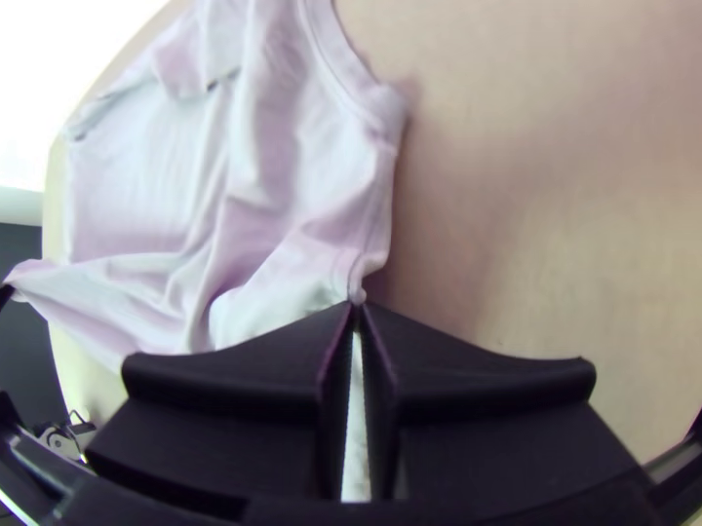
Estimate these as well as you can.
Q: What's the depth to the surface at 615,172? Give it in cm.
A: 12.6 cm.
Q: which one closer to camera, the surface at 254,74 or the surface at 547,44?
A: The surface at 547,44.
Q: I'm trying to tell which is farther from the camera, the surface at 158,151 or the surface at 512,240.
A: The surface at 158,151.
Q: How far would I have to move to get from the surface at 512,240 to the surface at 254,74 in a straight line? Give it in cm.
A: 19.3 cm.
